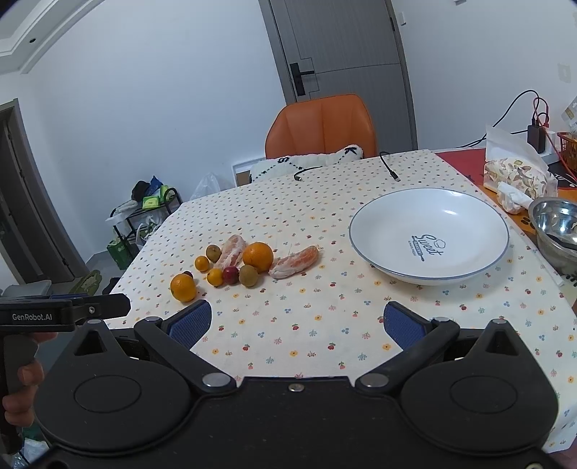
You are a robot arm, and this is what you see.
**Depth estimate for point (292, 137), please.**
Approximately 110.0 cm.

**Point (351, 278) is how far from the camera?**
The camera is 32.0 cm from point (351, 278).

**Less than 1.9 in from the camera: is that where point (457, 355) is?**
nope

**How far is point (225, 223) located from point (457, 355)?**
Somewhere around 51.1 cm.

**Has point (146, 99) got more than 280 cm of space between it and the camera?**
nope

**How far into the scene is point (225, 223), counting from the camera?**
The camera is 54.1 cm from point (225, 223).

